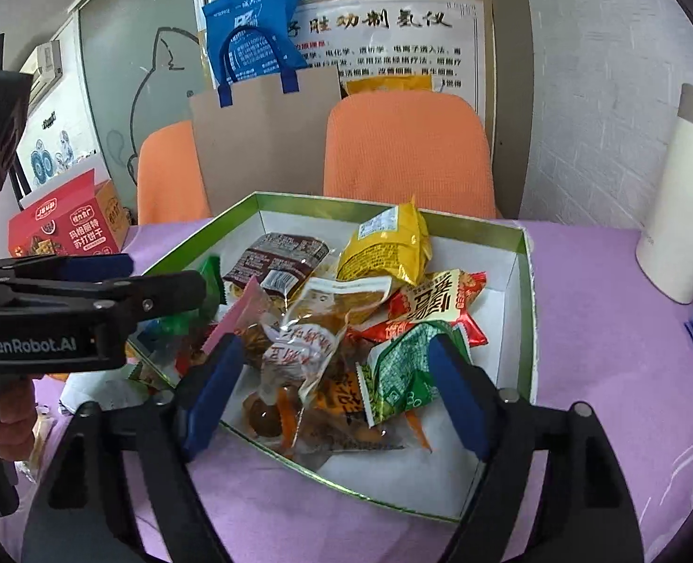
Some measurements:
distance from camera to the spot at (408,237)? 0.196 m
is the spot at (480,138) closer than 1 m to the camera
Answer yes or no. Yes
